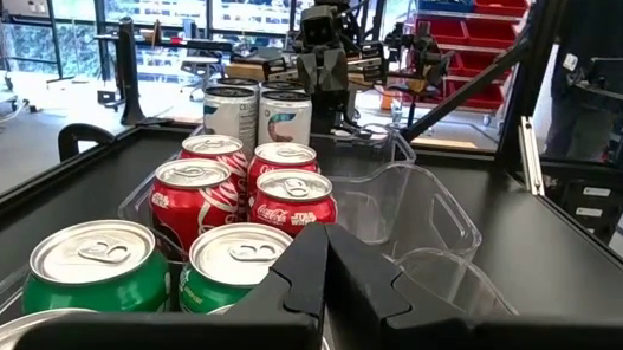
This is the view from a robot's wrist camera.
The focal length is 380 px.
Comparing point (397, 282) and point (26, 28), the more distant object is point (26, 28).
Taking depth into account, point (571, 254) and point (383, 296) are 48.8 cm apart.
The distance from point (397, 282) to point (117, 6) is 408.5 cm.
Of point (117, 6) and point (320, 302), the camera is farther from point (117, 6).
